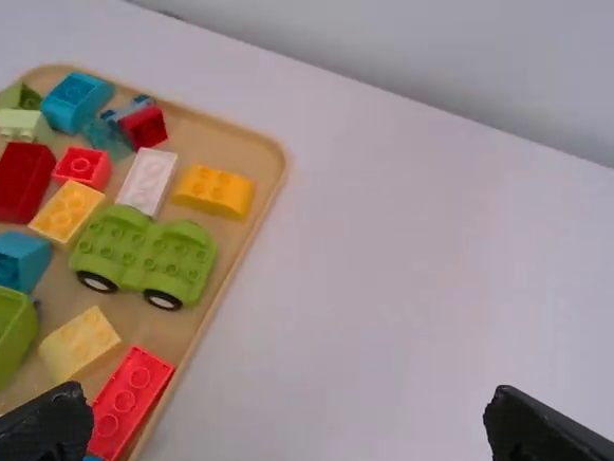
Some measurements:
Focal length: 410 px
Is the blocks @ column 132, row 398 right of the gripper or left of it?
left
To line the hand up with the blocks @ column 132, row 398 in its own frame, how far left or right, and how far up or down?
9.6 cm left; 11.9 cm down
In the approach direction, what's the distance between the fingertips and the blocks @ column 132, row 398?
around 12.2 cm
